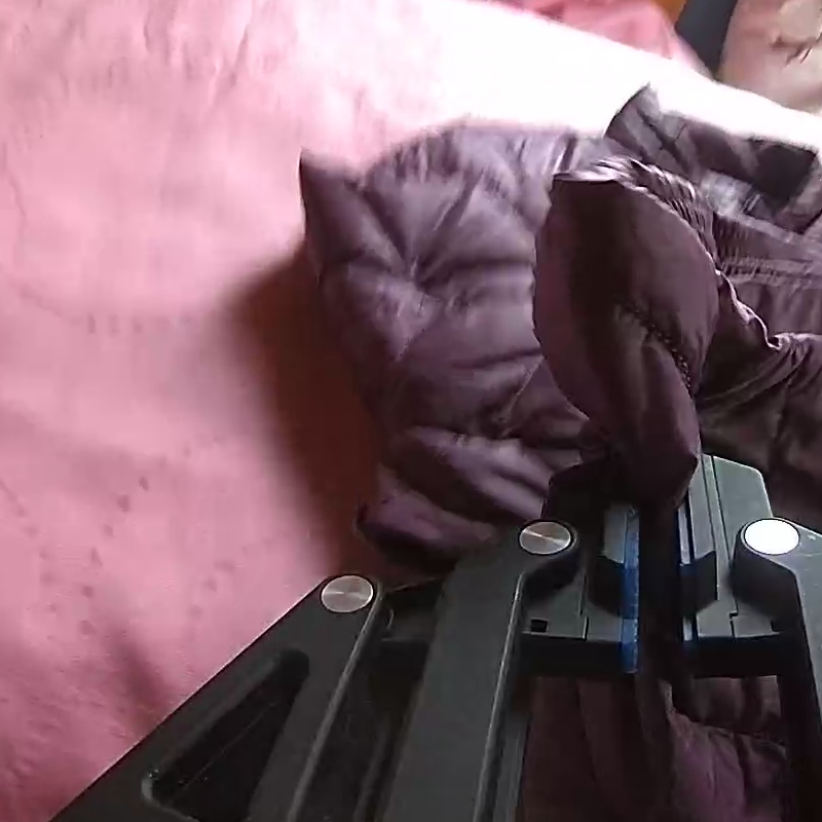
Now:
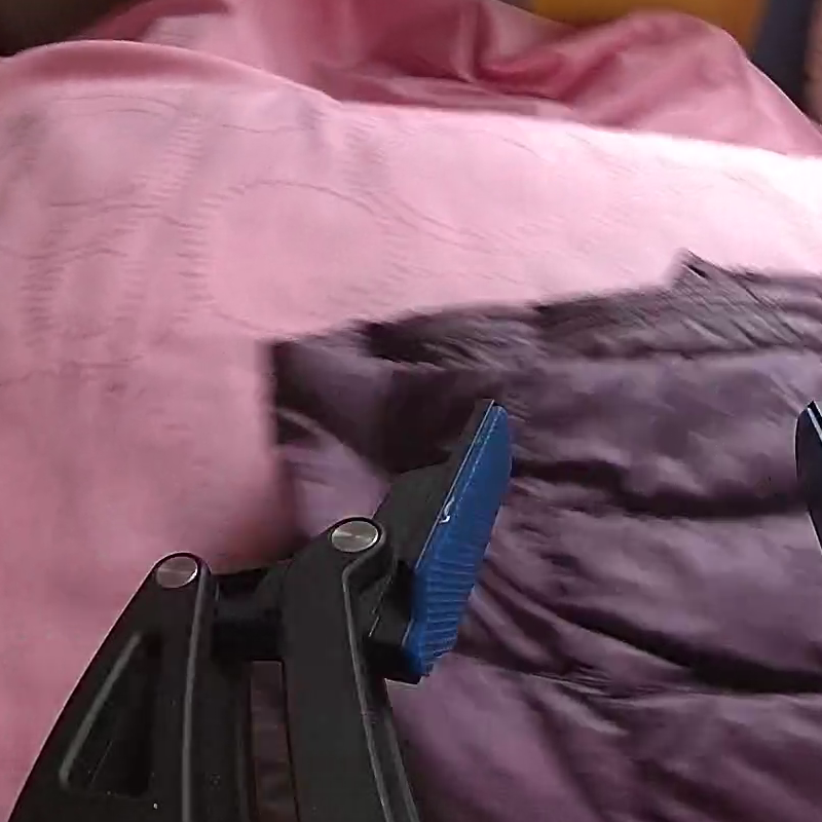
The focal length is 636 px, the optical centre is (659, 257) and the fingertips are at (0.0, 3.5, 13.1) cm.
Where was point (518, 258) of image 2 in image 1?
[514, 96]
